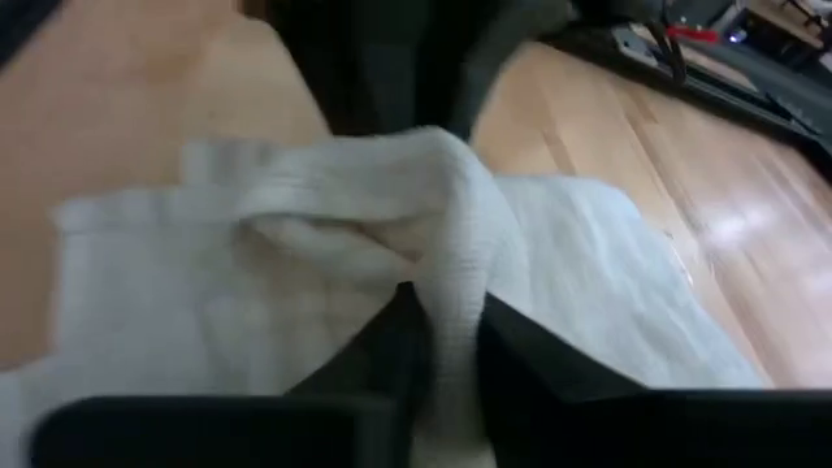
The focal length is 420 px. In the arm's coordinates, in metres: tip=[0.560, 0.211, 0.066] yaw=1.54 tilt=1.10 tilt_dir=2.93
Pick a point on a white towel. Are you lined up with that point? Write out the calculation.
White towel: pixel (447, 247)
Where the gripper would land if lowered vertically: (455, 305)
Offset right in the image ~ -0.011 m
Offset up in the image ~ 0.000 m
Image right, in the arm's axes = (cos(yaw), sin(yaw)) = (cos(1.54), sin(1.54)) = (0.031, 1.000)
Image up, in the arm's axes = (-sin(yaw), cos(yaw)) = (-1.000, 0.031)
Move = offset right * image right + offset up * image up = -0.011 * (0.031, 1.000) + 0.000 * (-1.000, 0.031) = (0.000, -0.011) m
Target = tip + move = (0.560, 0.211) + (0.000, -0.011) = (0.560, 0.200) m
Length of the move = sqrt(0.000**2 + (-0.011)**2) = 0.011 m
Lined up (within 0.02 m)? 0.011 < 0.02, so yes
